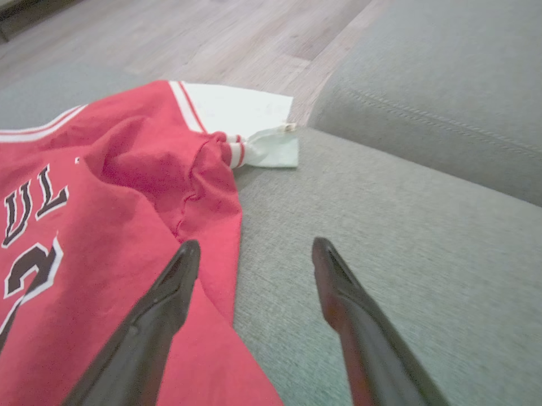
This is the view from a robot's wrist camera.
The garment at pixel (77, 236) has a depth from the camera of 13.4 cm.
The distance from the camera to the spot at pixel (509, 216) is 21.5 cm.
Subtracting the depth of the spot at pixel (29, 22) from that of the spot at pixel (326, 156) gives -129.5 cm.
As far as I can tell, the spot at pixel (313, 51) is 113.4 cm from the camera.
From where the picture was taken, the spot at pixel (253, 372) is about 12.6 cm away.
